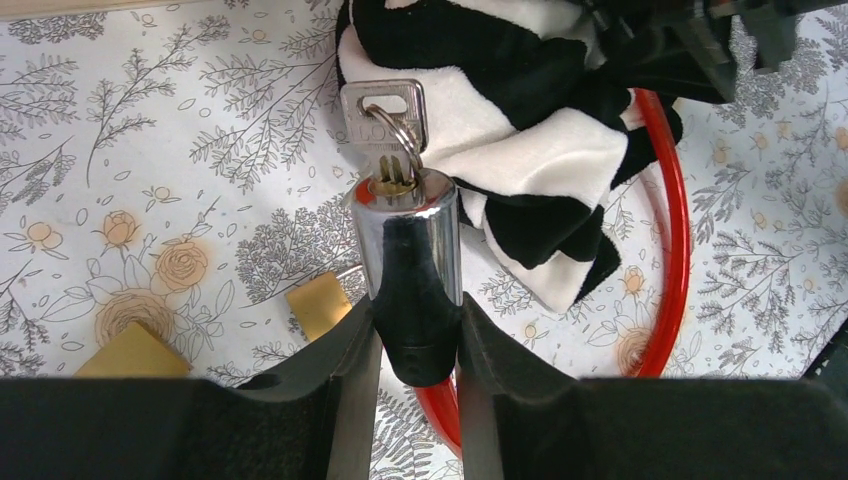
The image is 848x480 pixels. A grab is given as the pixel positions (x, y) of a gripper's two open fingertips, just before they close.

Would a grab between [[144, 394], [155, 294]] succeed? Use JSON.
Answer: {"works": true}

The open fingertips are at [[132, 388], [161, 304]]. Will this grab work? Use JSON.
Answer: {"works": true}

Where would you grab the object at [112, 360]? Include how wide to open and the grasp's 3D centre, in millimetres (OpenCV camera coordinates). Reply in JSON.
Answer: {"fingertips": [[141, 388], [153, 300]], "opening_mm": 48, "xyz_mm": [-154, 55, 235]}

